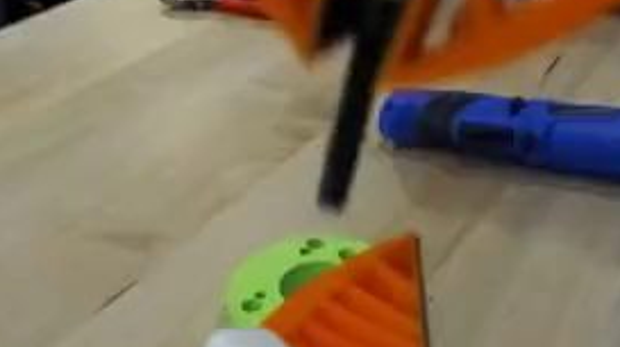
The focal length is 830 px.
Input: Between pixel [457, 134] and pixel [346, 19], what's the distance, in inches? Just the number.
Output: 17.2
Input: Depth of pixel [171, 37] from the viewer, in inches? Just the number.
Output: 28.6
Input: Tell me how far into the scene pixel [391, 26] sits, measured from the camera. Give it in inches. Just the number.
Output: 4.1
